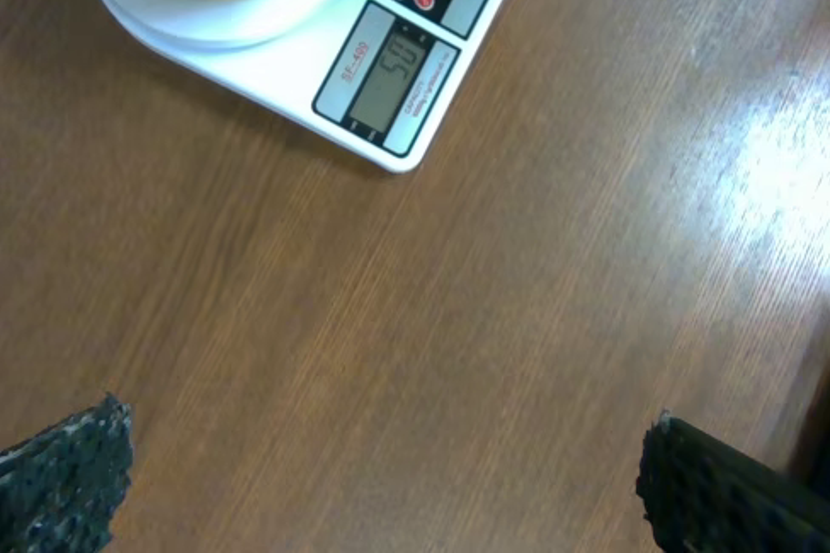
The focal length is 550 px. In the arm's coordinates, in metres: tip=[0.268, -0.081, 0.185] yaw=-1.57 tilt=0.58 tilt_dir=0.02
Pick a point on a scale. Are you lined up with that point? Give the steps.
Scale: pixel (347, 45)
Spot straight below the gripper: (396, 356)
Offset right in the picture ≈ -0.027 m
Offset up in the picture ≈ 0.160 m
Picture right, in the arm's axes = (cos(yaw), sin(yaw)) = (cos(-1.57), sin(-1.57)) = (0.001, -1.000)
Picture up, in the arm's axes = (-sin(yaw), cos(yaw)) = (1.000, 0.001)
Move = offset right * picture right + offset up * picture up = -0.027 * (0.001, -1.000) + 0.160 * (1.000, 0.001) = (0.160, 0.027) m
Target = tip + move = (0.268, -0.081) + (0.160, 0.027) = (0.428, -0.054) m
Distance to move = sqrt(0.160^2 + 0.027^2) = 0.162 m
Lined up (within 0.02 m)? 0.162 >= 0.02, so no
